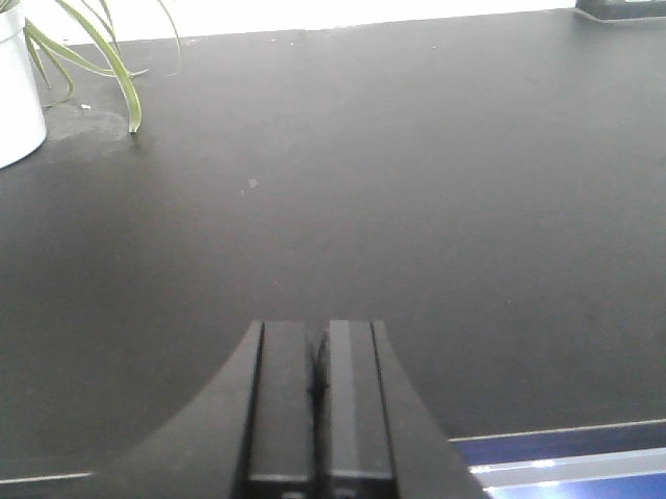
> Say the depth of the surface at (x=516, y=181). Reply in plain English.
The camera sees the surface at (x=516, y=181) at a depth of 0.418 metres.
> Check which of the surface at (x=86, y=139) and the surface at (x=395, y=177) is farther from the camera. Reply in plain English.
Of the pair the surface at (x=86, y=139) and the surface at (x=395, y=177), the one farther out is the surface at (x=86, y=139).
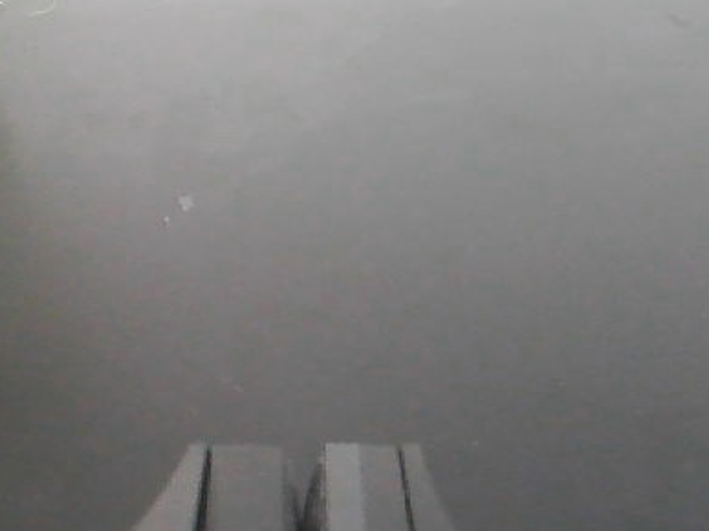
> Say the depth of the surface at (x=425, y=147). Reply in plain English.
The camera sees the surface at (x=425, y=147) at a depth of 0.475 metres.
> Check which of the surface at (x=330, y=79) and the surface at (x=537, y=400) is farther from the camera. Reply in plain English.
Of the pair the surface at (x=330, y=79) and the surface at (x=537, y=400), the one farther out is the surface at (x=330, y=79).
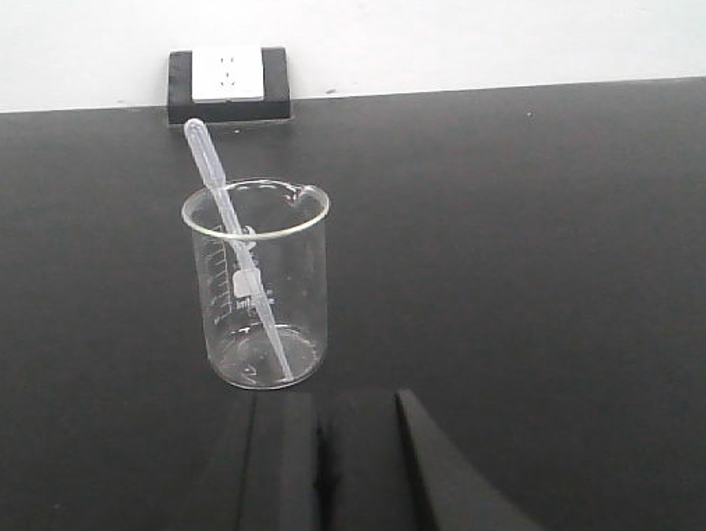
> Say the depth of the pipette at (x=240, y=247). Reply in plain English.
The camera sees the pipette at (x=240, y=247) at a depth of 0.324 metres.
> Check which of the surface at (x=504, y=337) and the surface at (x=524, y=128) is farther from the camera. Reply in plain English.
Of the pair the surface at (x=504, y=337) and the surface at (x=524, y=128), the one farther out is the surface at (x=524, y=128).
